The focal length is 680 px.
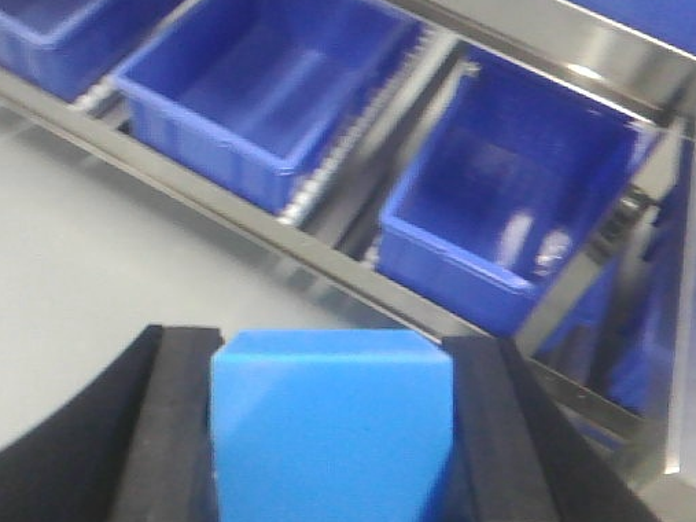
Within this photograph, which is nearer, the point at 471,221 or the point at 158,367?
the point at 158,367

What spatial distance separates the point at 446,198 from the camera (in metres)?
1.388

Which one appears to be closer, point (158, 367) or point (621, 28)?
point (158, 367)

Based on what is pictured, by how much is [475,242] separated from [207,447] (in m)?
1.286

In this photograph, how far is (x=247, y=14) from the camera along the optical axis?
3.933ft

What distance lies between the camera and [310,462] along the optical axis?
96mm

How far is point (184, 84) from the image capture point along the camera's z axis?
1.251 m

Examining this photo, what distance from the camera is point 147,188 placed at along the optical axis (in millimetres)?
1422

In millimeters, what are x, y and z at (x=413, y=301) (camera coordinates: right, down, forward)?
(102, 63, 1080)

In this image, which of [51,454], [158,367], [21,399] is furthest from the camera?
[21,399]

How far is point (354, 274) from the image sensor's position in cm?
109.3

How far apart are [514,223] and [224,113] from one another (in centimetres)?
60.4

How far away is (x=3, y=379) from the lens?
0.991 m

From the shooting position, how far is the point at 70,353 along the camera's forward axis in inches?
40.17

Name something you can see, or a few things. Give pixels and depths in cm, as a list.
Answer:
- blue block [335,478]: 9.7 cm

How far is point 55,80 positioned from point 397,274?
0.769 m

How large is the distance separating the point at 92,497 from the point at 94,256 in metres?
1.064

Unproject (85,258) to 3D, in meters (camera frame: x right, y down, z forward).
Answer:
(-0.415, -0.004, 1.062)
